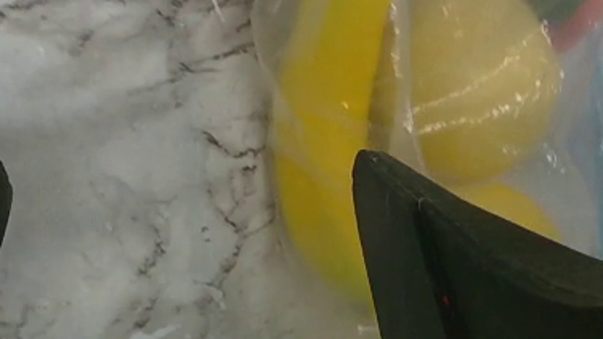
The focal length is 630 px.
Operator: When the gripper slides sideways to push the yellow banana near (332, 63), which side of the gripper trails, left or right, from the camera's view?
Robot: Left.
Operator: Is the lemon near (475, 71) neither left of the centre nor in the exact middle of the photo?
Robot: Yes.
